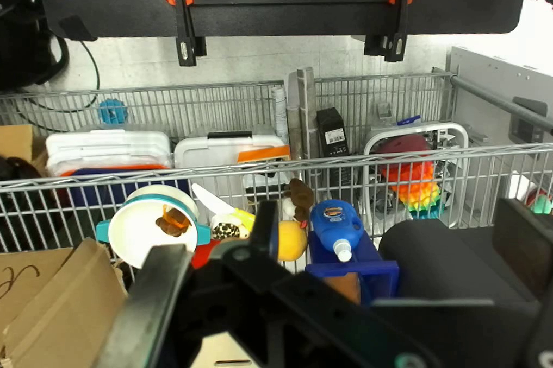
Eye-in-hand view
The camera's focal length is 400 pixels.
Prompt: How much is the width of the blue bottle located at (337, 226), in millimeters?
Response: roughly 70 millimeters

